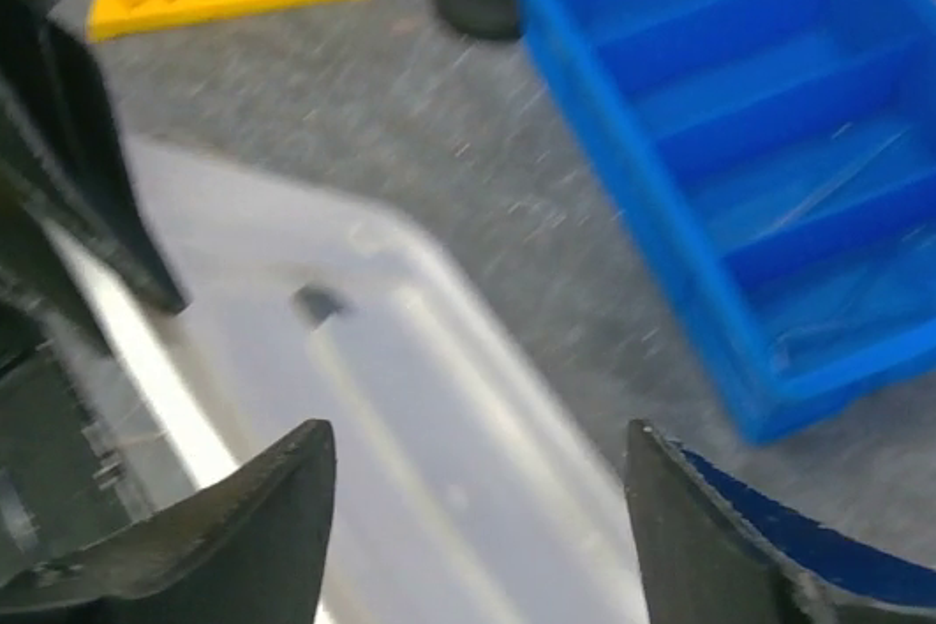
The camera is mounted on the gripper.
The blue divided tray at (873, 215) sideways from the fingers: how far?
21.3 centimeters right.
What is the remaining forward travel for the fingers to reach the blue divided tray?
23.7 centimeters.
